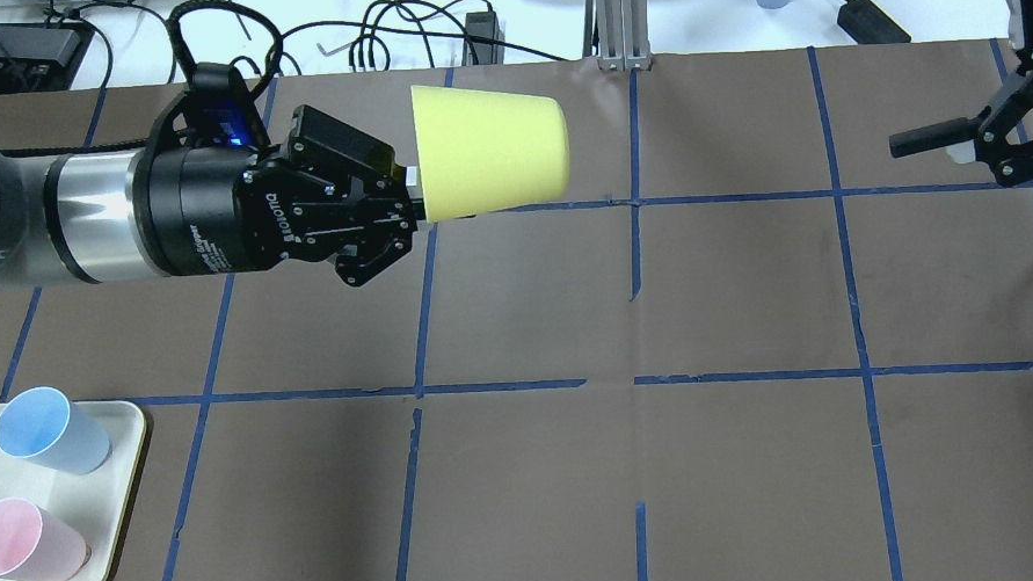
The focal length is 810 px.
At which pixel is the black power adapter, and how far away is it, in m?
(859, 16), 1.164 m
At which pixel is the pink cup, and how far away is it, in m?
(8, 538), 0.807 m
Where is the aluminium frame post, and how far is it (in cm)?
(623, 31), 100.5 cm
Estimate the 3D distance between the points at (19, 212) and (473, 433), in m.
0.480
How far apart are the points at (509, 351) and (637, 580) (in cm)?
29.1
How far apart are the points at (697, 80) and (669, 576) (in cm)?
64.2
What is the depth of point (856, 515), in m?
0.808
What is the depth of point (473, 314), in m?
0.935
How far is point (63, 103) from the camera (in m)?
1.103
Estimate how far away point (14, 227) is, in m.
0.443
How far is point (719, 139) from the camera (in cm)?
101.5
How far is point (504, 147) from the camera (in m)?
0.449
